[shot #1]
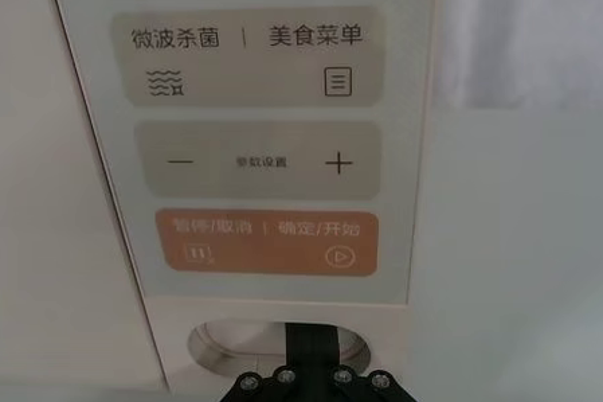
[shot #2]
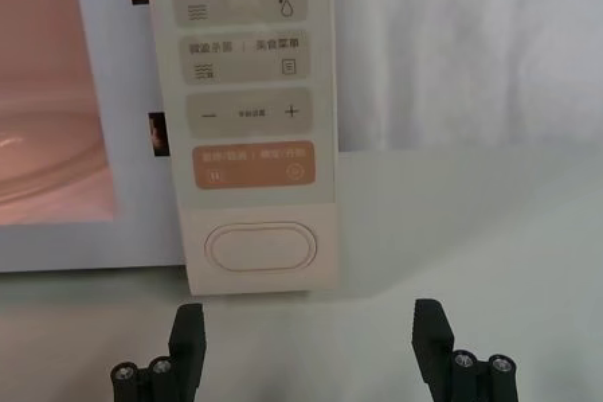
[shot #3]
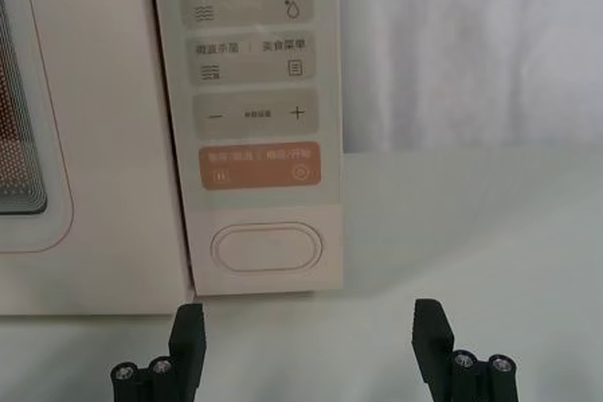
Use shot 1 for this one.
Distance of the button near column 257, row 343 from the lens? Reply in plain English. Estimated at 17.3 cm.
